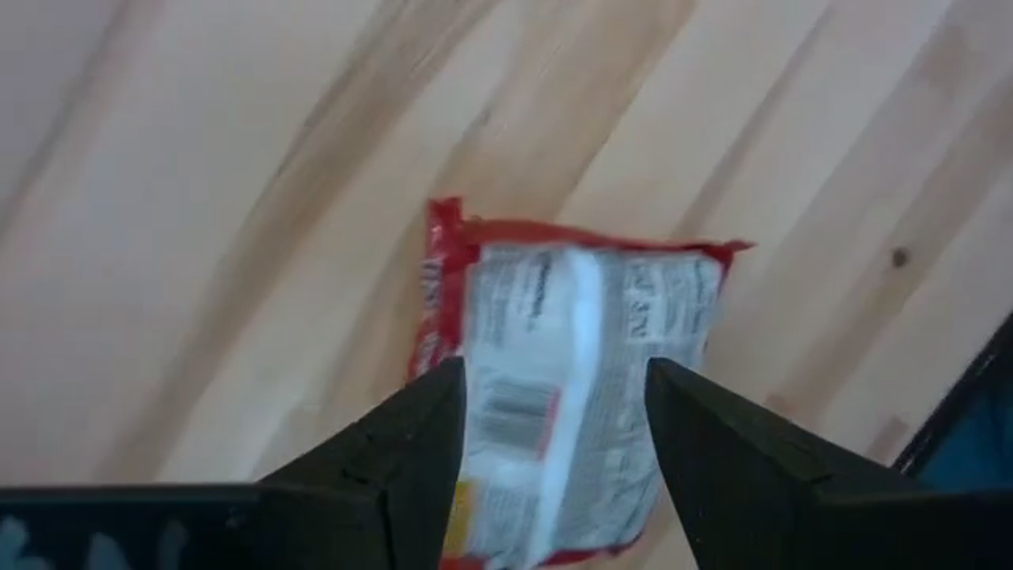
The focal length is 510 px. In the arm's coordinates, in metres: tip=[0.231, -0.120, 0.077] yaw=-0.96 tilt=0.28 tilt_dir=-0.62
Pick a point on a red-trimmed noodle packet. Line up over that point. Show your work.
Red-trimmed noodle packet: pixel (561, 301)
Spot straight below the gripper: (496, 304)
Gap right in the picture ≈ 0.020 m
Gap up in the picture ≈ 0.001 m
Picture right, in the arm's axes = (cos(yaw), sin(yaw)) = (cos(-0.96), sin(-0.96)) = (0.574, -0.819)
Picture up, in the arm's axes = (-sin(yaw), cos(yaw)) = (0.819, 0.574)
Move = gap right * picture right + gap up * picture up = 0.020 * (0.574, -0.819) + 0.001 * (0.819, 0.574) = (0.012, -0.016) m
New position = tip + move = (0.231, -0.120) + (0.012, -0.016) = (0.243, -0.136) m
Length of the move = sqrt(0.012^2 + (-0.016)^2) = 0.02000 m
Lined up already (within 0.02 m)? 0.02000 >= 0.02, so no
